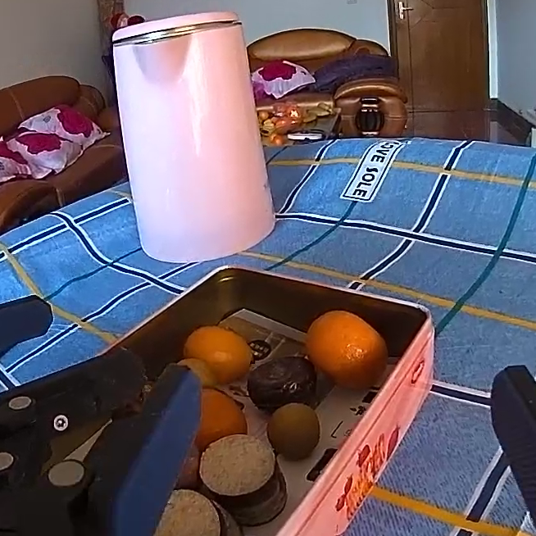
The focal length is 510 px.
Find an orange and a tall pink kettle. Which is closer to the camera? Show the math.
Orange: pixel (344, 347), depth ≈ 25.7 cm
Tall pink kettle: pixel (198, 180), depth ≈ 42.0 cm
Comparison: 25.7 < 42.0
Closer: orange
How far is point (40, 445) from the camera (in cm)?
10.4
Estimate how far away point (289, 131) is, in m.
2.212
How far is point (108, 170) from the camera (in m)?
2.342
